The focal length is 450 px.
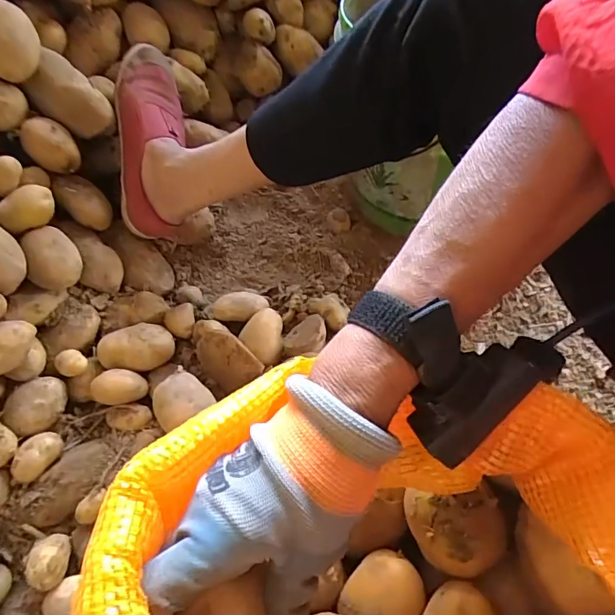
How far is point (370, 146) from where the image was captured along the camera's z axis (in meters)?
0.426

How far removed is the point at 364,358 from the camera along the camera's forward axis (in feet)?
0.718

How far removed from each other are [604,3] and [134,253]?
0.561 m

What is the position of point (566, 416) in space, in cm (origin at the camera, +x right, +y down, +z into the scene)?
(13.8, 5.8, 23.7)

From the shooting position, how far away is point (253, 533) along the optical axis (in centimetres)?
20.1

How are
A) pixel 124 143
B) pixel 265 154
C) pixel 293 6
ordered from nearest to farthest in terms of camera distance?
pixel 265 154, pixel 124 143, pixel 293 6

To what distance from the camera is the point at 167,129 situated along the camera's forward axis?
1.885 feet

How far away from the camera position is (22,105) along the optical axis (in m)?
0.542

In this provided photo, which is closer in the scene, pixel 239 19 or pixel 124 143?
pixel 124 143

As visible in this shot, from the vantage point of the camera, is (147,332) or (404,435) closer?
(404,435)

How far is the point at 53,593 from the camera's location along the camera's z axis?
0.417m

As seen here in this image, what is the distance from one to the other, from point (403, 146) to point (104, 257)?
1.298 ft

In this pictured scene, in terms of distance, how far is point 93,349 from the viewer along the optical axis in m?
0.560

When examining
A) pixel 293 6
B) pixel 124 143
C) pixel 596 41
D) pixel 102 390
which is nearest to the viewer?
pixel 596 41

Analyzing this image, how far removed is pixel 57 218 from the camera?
587mm

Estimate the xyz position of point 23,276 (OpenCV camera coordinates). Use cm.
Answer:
(-32.5, -3.6, 50.9)

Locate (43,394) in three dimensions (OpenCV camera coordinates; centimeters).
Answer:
(-29.9, 9.9, 50.6)

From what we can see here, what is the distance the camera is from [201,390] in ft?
1.630

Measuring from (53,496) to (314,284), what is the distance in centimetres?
39.6

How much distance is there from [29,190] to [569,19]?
0.546 meters

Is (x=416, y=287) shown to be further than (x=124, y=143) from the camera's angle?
No

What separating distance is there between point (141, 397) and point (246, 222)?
31.0cm

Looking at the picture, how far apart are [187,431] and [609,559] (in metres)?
0.210
